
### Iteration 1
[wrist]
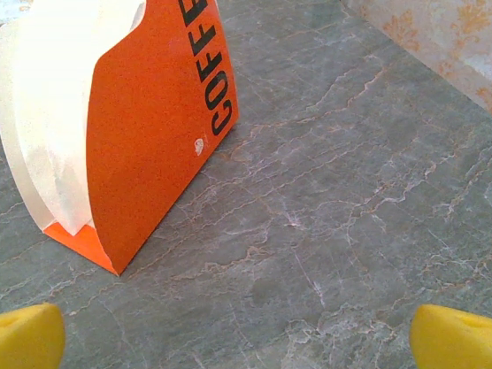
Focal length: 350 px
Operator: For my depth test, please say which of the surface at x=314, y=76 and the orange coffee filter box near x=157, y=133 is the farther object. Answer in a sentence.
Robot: It would be the surface at x=314, y=76.

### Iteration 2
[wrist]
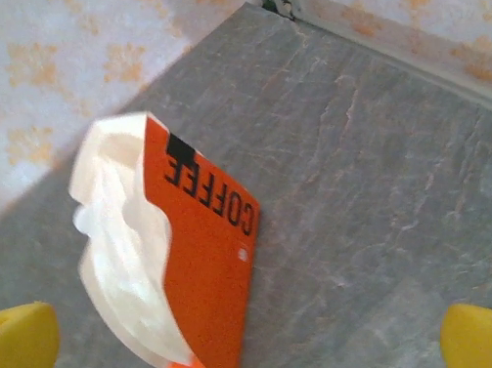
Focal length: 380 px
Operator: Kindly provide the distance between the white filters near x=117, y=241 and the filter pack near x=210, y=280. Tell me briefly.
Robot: ~60 millimetres
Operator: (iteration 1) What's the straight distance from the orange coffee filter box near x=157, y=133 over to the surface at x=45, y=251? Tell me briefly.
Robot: Approximately 89 millimetres.
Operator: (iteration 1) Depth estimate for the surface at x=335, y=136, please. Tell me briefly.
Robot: 235 millimetres or so.

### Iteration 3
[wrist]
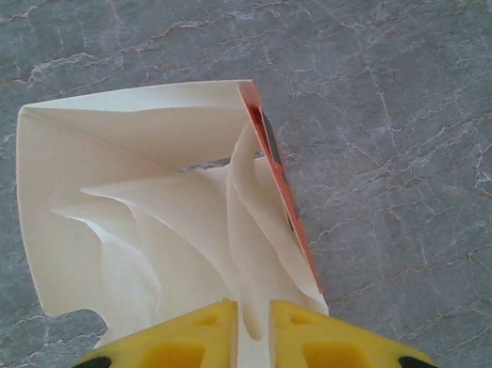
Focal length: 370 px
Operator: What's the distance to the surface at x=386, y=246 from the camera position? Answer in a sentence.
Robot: The depth is 201 millimetres.
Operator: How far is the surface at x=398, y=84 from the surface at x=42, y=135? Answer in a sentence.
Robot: The distance is about 191 millimetres.
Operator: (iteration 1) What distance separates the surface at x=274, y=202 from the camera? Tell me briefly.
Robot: Maybe 198 millimetres.

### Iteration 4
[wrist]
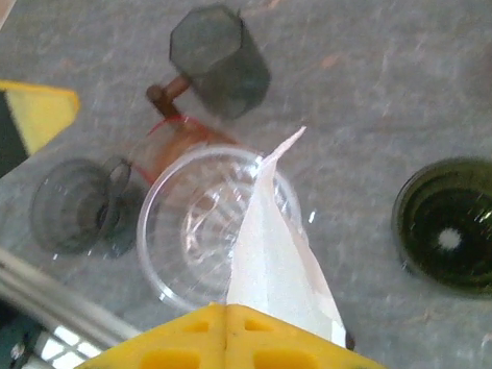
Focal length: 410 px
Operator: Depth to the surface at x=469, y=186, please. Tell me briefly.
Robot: Maybe 337 millimetres.
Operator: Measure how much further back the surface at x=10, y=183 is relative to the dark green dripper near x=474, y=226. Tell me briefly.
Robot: Just about 193 millimetres.
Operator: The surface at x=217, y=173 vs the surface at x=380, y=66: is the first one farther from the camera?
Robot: no
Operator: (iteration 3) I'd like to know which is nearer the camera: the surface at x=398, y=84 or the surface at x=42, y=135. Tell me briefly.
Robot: The surface at x=42, y=135, it seems.
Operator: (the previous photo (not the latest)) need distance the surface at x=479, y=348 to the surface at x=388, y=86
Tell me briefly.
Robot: About 152 millimetres.

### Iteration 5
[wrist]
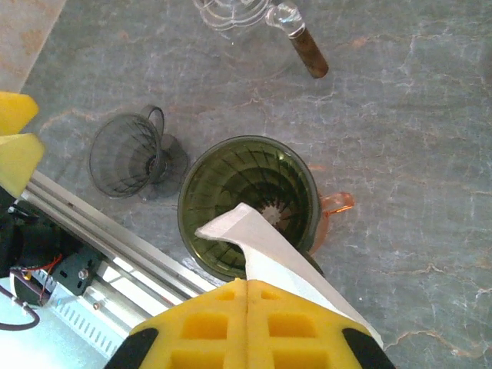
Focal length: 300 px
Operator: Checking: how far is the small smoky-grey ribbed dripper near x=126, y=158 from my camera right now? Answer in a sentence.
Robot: That's 404 millimetres.
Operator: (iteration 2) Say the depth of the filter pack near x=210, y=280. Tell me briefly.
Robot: Looks like 234 millimetres.
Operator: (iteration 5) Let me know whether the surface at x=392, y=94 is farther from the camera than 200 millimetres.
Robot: yes
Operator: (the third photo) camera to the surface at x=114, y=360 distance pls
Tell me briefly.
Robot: About 64 millimetres.
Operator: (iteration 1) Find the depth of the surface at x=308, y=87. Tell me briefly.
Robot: Estimated at 273 millimetres.
